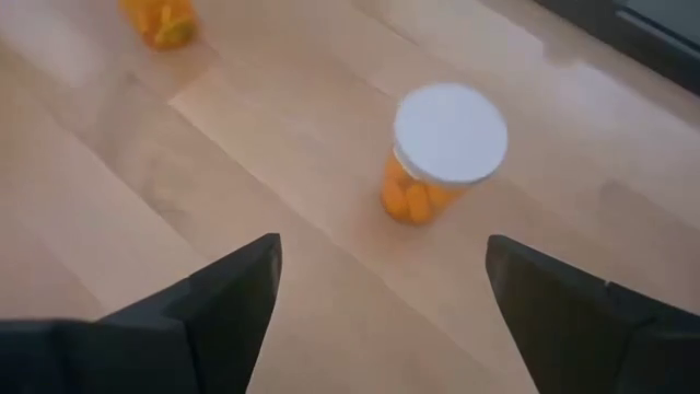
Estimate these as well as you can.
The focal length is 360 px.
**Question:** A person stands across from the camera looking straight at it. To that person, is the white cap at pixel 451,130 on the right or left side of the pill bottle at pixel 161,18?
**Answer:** left

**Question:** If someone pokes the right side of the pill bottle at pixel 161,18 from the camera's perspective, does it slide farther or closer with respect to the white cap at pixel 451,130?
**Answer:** farther

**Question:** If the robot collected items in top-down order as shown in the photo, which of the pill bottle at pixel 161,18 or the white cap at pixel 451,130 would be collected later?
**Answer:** the white cap

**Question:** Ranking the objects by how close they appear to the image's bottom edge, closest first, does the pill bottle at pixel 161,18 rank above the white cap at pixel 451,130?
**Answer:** no

